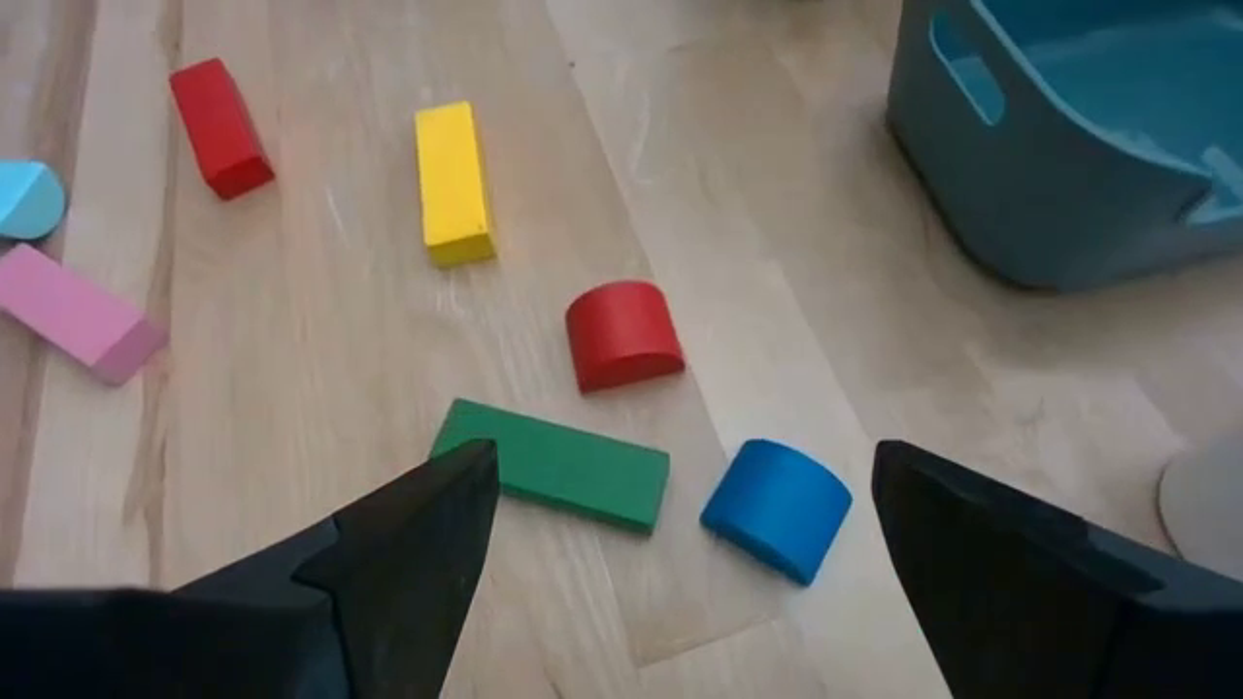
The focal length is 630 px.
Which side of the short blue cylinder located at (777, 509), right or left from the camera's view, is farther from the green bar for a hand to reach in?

Right

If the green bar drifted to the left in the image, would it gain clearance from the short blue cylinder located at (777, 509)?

Yes

